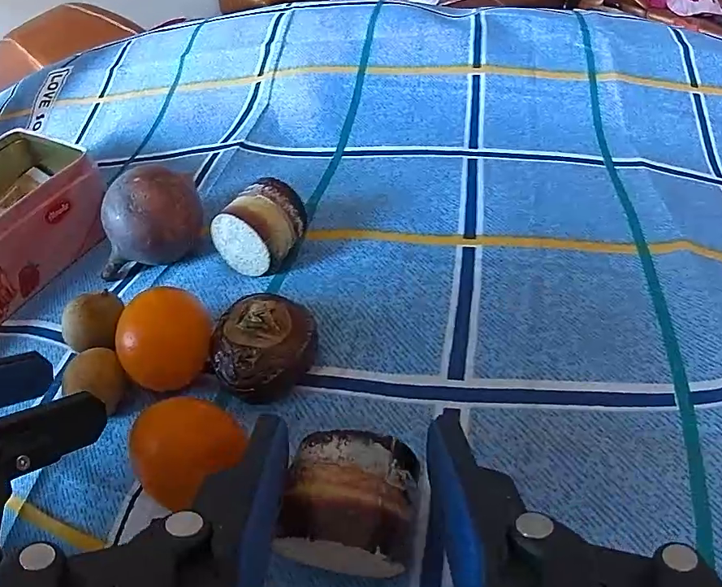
[request] How far apart are point 382,64 and point 561,60 in real space, point to point?
A. 56 cm B. 6 cm C. 12 cm D. 26 cm
[reply] C
[request] how much further back is point 85,97 compared to point 382,64
A. 3 cm B. 5 cm C. 2 cm
[reply] B
[request] Order point 223,563 and point 176,300 by distance to the camera: which is closest?
A. point 176,300 B. point 223,563
[reply] B
[request] How far is point 176,300 from point 223,563?
A. 6 cm B. 11 cm
[reply] B
[request] Please tell me the depth of point 212,14 as seen from the camera.
A. 412 cm B. 219 cm
[reply] B
